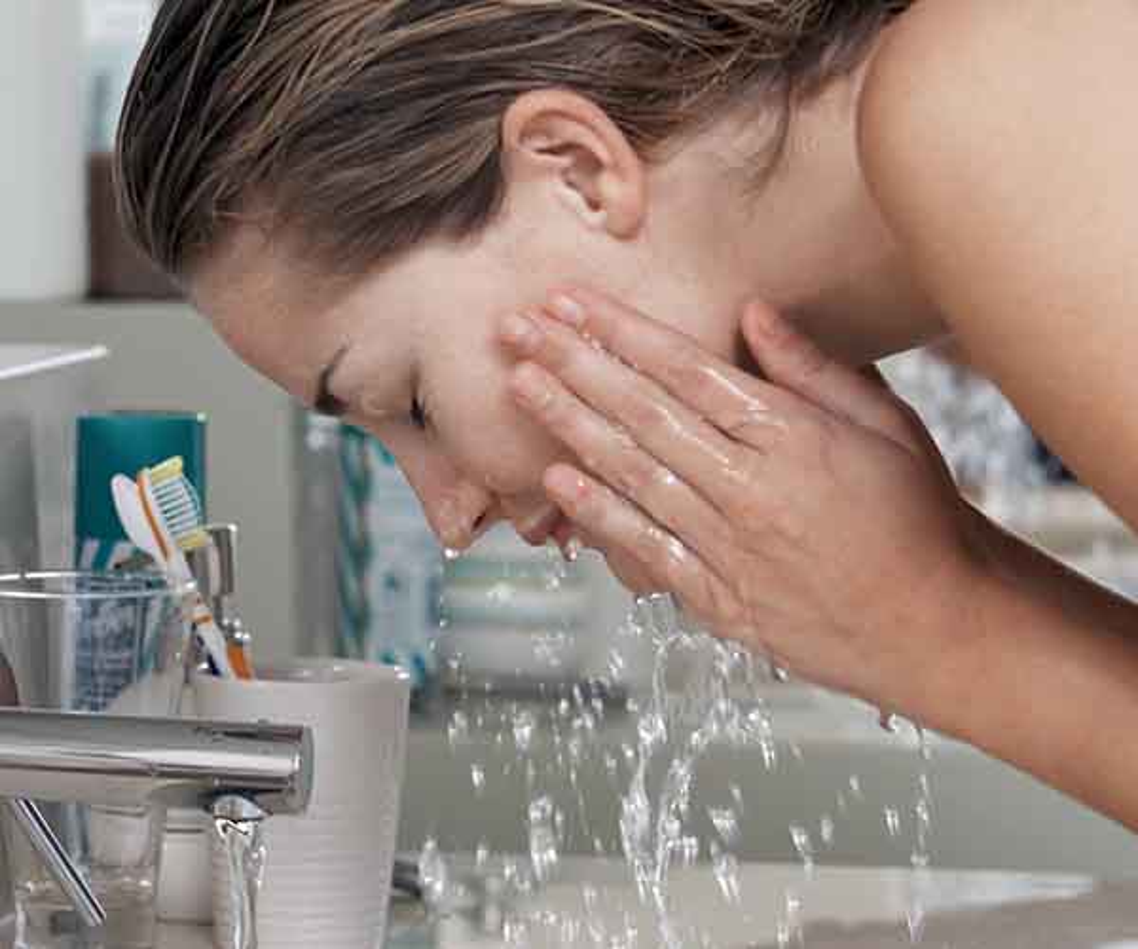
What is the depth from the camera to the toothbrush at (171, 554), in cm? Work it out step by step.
Edges: (160, 464), (227, 677)
Actual size across the line of sight ≈ 7.9 cm
Size in the image = sqrt((227 - 160)^2 + (677 - 464)^2) = 223 px
Focal length ≈ 4060 px
Depth = focal length * actual size / size in the image = 4060 * 7.9 / 223 = 143.8 cm
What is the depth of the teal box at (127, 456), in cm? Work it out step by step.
Edges: (139, 409), (138, 568)
Actual size across the line of sight ≈ 6.0 cm
Size in the image = sqrt((139 - 138)^2 + (568 - 409)^2) = 159 px
Depth = focal length * actual size / size in the image = 4060 * 6.0 / 159 = 153.2 cm
